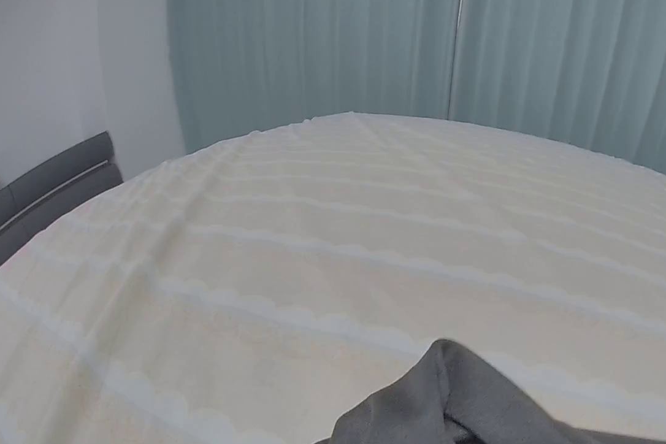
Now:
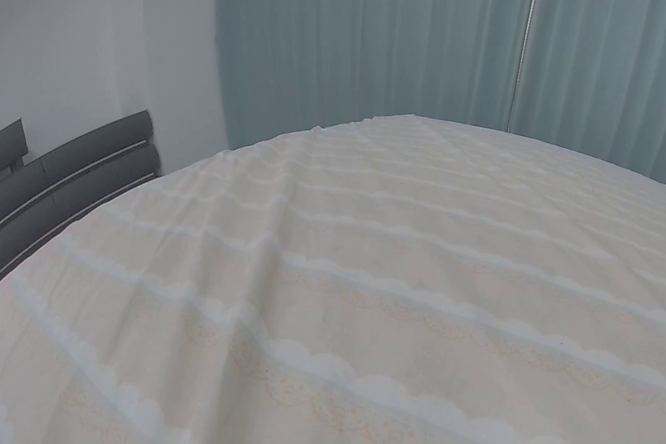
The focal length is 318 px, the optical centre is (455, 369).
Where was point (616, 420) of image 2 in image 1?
[400, 297]
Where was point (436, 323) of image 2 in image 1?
[278, 251]
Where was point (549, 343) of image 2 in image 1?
[365, 253]
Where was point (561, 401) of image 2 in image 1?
[354, 288]
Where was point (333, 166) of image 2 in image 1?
[253, 160]
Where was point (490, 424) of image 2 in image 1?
[284, 304]
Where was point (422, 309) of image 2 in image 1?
[271, 244]
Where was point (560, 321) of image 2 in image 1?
[386, 239]
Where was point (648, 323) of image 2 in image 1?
[484, 236]
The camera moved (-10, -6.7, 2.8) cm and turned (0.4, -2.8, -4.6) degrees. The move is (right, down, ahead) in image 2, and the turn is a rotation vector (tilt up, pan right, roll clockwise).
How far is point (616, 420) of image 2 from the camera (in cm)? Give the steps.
In image 1: (400, 297)
Lens distortion: too large to triangulate
Depth by eye ≈ 14.9 cm
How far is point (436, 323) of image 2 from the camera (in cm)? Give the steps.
In image 1: (278, 251)
Lens distortion: too large to triangulate
Depth by eye ≈ 18.2 cm
